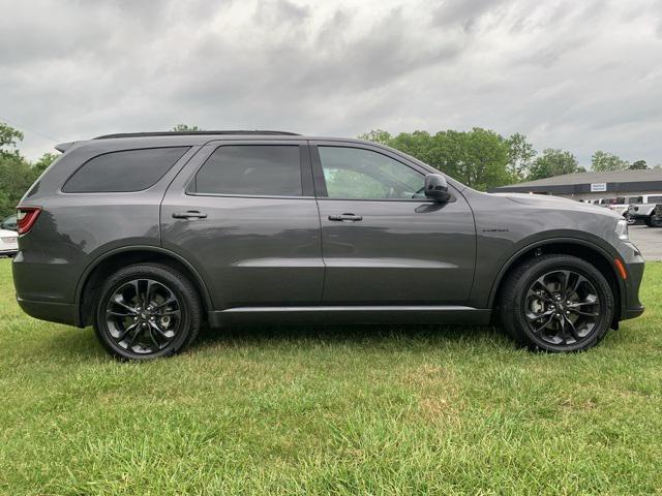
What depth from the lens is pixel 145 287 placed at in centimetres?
365

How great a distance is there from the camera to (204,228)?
359cm

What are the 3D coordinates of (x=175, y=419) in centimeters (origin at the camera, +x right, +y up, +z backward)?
(-83, -91, -257)

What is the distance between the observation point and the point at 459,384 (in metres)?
3.00

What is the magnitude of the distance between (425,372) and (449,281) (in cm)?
76

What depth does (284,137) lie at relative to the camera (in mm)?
3893

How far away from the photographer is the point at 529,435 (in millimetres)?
2334

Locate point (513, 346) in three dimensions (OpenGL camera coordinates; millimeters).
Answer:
(1433, -775, -3795)

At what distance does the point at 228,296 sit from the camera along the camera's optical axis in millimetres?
3637

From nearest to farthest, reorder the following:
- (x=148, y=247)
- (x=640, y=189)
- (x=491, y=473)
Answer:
(x=491, y=473) < (x=148, y=247) < (x=640, y=189)

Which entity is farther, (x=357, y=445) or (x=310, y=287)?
(x=310, y=287)

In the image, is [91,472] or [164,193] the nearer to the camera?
[91,472]

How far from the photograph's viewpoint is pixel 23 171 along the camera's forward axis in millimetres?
48625

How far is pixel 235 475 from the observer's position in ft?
6.76

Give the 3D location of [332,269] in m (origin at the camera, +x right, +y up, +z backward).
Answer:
(0.01, -0.16, -3.60)

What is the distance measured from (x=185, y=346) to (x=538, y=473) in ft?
8.57

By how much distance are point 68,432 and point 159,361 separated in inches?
42.5

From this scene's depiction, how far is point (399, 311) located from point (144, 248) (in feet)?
6.47

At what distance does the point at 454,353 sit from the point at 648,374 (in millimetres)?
1231

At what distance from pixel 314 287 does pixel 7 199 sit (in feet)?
163

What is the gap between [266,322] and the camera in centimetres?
368

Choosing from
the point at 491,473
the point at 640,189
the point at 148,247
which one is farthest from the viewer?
the point at 640,189
